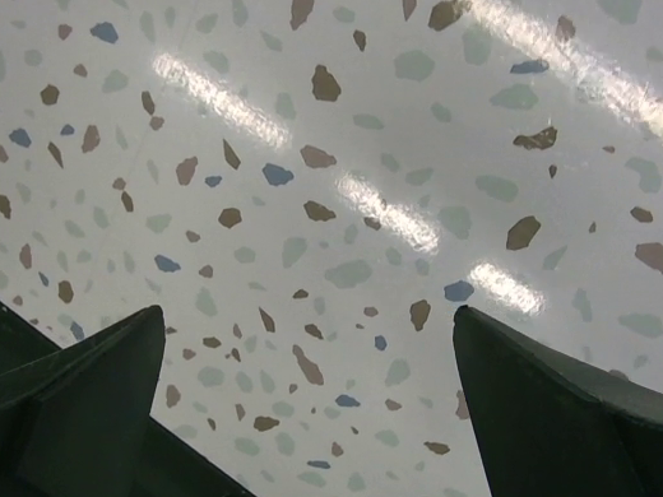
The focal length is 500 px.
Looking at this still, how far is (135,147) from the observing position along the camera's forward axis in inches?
12.23

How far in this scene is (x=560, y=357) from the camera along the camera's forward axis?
106 mm

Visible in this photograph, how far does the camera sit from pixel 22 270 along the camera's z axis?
1.215 ft

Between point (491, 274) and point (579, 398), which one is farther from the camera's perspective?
point (491, 274)

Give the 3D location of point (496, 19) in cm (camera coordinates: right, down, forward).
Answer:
(7.7, -10.6, 23.6)

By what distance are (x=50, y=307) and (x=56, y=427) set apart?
13.13 inches

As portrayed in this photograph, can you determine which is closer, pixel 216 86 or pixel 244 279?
pixel 216 86

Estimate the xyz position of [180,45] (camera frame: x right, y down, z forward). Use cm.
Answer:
(-8.6, -11.6, 28.3)

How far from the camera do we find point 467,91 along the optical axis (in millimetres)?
248

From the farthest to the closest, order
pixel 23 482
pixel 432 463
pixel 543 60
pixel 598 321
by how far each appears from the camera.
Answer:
pixel 432 463, pixel 598 321, pixel 543 60, pixel 23 482

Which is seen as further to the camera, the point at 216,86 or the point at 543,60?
the point at 216,86

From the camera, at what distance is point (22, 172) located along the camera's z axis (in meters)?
0.34

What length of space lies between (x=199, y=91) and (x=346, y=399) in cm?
20.9

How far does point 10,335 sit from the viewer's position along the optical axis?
392mm

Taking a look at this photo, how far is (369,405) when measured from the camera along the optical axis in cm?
31.7

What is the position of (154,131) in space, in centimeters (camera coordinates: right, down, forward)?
(-10.8, -7.1, 30.4)

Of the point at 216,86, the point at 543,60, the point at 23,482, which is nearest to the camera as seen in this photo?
the point at 23,482

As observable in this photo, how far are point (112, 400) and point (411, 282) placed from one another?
0.20 metres

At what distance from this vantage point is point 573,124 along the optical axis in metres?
0.24

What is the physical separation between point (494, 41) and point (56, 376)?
0.23 meters

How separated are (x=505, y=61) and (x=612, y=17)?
4.6 cm

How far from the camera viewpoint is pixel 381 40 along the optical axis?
0.25 metres

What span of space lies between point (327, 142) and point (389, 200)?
47mm
